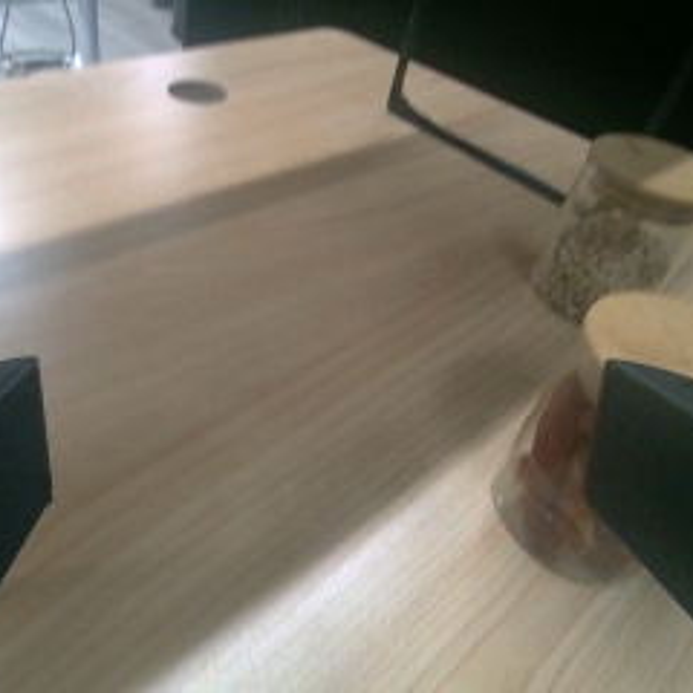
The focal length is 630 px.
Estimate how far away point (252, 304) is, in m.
0.316
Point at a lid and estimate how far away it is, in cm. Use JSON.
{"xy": [648, 327], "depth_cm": 19.7}
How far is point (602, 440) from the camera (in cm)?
8.0
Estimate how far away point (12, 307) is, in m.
0.294
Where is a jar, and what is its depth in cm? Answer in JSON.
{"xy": [651, 189], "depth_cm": 28.5}
